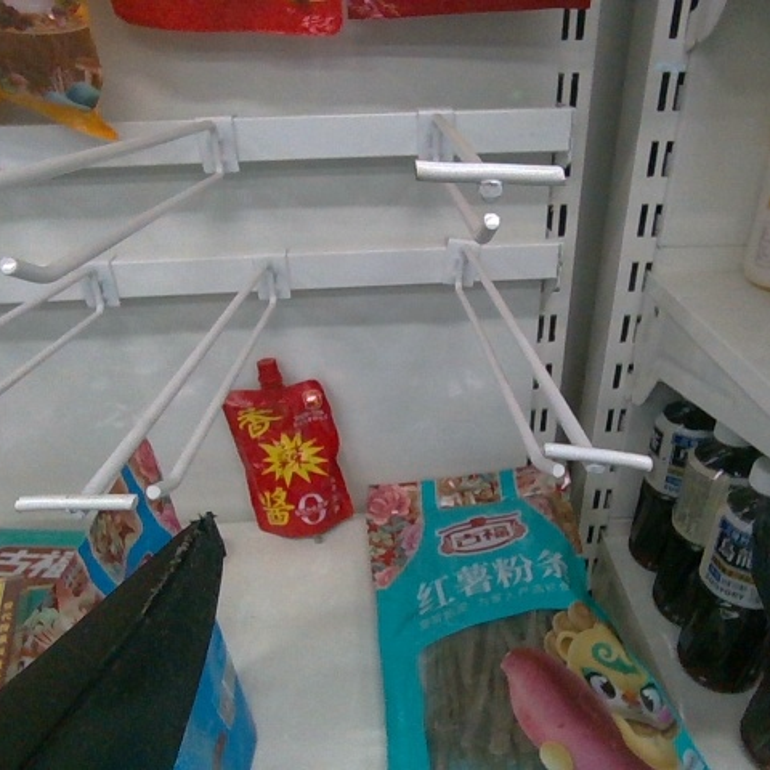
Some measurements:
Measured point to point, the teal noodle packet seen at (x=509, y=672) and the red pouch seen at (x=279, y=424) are 285 millimeters apart.
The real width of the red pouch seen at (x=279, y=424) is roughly 90 millimeters.
